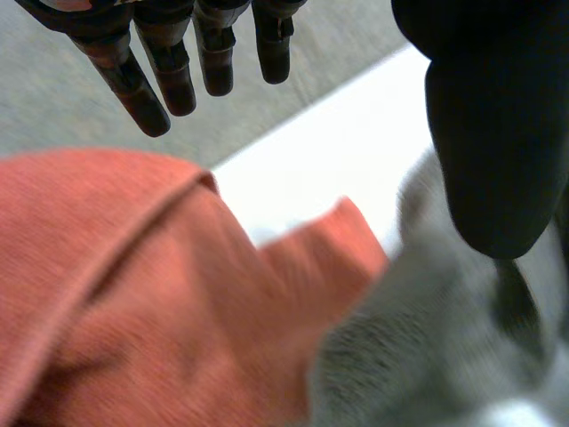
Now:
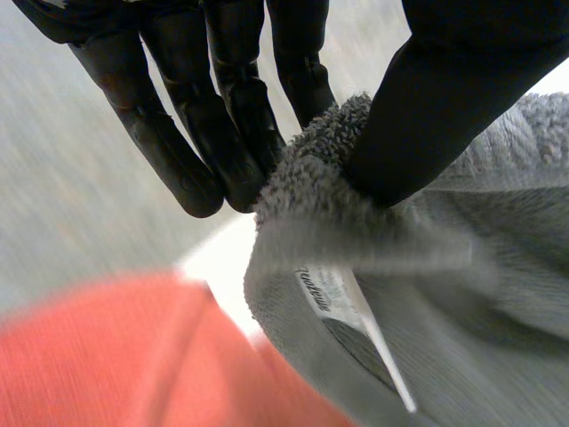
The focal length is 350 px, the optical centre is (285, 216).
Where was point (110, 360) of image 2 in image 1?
[63, 220]
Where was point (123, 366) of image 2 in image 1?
[76, 228]
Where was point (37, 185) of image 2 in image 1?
[49, 65]
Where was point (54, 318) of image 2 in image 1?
[12, 171]
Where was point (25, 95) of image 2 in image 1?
out of view
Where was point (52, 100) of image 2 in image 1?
out of view
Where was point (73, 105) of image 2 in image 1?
out of view
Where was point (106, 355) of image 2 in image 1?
[59, 214]
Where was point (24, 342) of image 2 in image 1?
out of view
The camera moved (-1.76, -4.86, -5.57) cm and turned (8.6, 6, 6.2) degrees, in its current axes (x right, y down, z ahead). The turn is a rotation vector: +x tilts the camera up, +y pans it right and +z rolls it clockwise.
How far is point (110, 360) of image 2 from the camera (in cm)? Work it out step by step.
In image 1: (63, 220)
Lens distortion: small
With the camera's turn undone = (63, 220) rotated by (-8.6, -6, -6.2) degrees = (8, 304)
Shift in x = 8 − 110 = -102 px
Pixels from centre = 8 − 285 = -277 px
Depth = (focal length × move right − pixels from centre × move ahead) / shift = (350 × (-1.76) − (-277) × (-5.57)) / (-102) = (-616 − 1542.89) / (-102) = -2158.89 / (-102) = 21.2 cm
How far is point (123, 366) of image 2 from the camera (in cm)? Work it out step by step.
In image 1: (76, 228)
Lens distortion: small
With the camera's turn undone = (76, 228) rotated by (-8.6, -6, -6.2) degrees = (23, 311)
Shift in x = 23 − 123 = -100 px
Pixels from centre = 23 − 285 = -262 px
Depth = (focal length × move right − pixels from centre × move ahead) / shift = (350 × (-1.76) − (-262) × (-5.57)) / (-100) = (-616 − 1459.34) / (-100) = -2075.34 / (-100) = 20.8 cm
